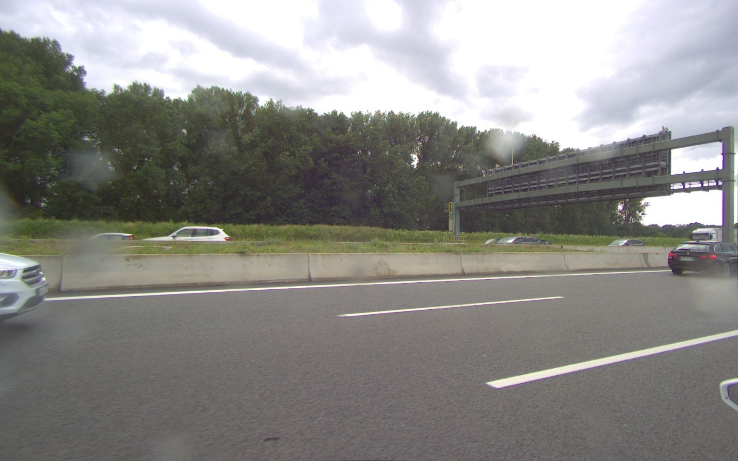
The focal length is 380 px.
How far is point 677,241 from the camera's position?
585 inches

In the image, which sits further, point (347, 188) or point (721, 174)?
point (347, 188)

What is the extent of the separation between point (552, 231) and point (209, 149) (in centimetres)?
6689

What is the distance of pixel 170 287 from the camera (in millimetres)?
9407

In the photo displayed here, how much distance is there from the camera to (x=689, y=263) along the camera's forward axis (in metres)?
14.5

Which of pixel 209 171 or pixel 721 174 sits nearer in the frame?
pixel 721 174

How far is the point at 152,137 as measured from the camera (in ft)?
249

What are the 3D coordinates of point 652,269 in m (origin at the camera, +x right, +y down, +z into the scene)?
(11.54, 1.42, 15.55)

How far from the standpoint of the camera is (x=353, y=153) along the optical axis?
78329 mm

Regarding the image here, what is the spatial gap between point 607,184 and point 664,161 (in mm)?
4742

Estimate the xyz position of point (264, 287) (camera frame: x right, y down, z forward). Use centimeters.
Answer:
(-270, 131, 953)

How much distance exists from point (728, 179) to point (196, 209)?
68.3 m

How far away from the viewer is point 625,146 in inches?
1349

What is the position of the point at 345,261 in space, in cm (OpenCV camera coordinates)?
(-84, 89, 1224)

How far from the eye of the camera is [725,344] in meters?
5.54

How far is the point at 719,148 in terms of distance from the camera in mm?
29272

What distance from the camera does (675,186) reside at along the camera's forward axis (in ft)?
107

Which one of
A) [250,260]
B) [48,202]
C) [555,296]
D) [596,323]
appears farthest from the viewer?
[48,202]

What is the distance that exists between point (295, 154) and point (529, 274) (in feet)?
207

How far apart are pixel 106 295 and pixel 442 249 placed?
1028cm

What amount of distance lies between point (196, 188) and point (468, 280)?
62.6m

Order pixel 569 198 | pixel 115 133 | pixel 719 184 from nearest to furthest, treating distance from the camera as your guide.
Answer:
pixel 719 184 < pixel 569 198 < pixel 115 133

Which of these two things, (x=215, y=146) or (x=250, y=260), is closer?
(x=250, y=260)
